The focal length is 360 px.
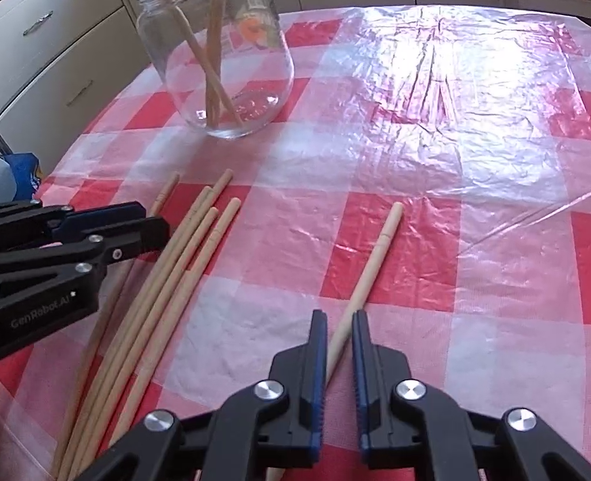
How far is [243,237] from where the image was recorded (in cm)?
17.3

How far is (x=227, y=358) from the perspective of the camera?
0.138 m

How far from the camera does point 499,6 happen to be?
0.663 metres

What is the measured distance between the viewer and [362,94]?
0.711 ft

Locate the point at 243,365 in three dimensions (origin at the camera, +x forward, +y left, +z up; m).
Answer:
(0.134, 0.022, -0.049)

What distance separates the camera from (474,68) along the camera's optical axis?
204 mm

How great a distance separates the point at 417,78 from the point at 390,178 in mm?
98

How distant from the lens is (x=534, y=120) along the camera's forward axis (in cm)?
16.3

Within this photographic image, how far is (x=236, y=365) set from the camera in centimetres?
13.5

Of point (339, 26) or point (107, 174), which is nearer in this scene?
point (107, 174)

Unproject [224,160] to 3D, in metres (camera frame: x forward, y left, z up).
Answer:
(0.213, 0.045, 0.049)

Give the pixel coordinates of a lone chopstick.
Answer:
[373,260]

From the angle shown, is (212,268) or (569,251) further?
(212,268)

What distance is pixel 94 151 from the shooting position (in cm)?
27.7

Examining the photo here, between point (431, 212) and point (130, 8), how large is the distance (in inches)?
61.48

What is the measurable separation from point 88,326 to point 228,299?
89 mm

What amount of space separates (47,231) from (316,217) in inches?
5.70

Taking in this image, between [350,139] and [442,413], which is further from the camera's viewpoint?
[350,139]
